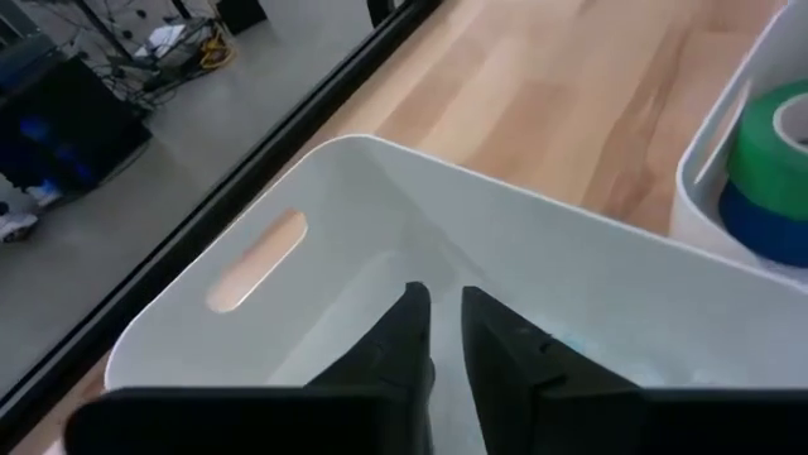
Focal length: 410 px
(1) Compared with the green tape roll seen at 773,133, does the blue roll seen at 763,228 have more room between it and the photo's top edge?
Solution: Yes
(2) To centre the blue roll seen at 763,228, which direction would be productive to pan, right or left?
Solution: Right
